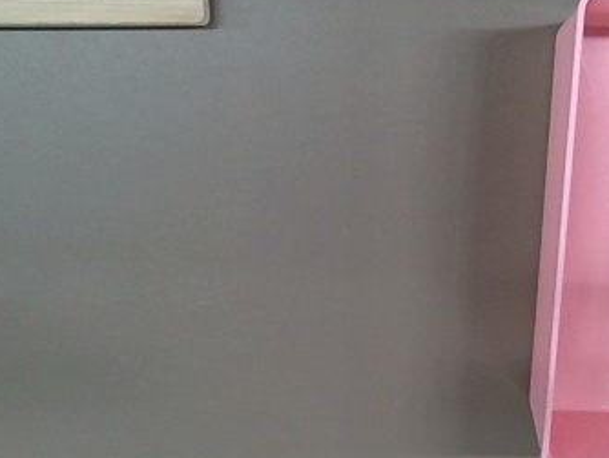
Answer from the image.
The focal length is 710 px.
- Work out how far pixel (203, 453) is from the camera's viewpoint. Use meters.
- 0.587 m
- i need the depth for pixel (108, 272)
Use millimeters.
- 570 mm
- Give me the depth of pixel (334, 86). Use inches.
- 20.6 in
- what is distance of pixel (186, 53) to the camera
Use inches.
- 21.0 in
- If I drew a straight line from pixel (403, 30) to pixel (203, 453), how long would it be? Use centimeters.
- 37.0 cm
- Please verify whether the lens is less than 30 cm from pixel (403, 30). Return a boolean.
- false
